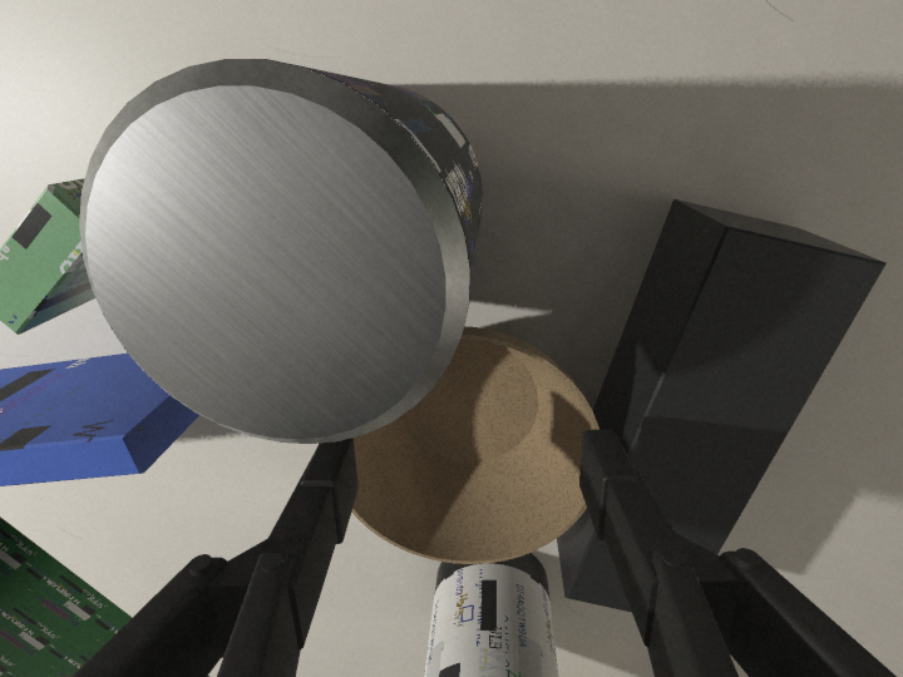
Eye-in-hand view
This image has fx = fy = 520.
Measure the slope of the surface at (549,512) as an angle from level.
around 74 deg

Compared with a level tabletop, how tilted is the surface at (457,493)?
around 60 deg

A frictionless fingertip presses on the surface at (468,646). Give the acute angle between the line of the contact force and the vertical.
around 90 deg

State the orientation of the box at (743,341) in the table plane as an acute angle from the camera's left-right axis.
around 78 deg

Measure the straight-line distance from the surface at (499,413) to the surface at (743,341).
around 10 cm

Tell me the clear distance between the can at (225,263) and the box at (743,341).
around 7 cm

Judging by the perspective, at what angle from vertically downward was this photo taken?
around 24 deg

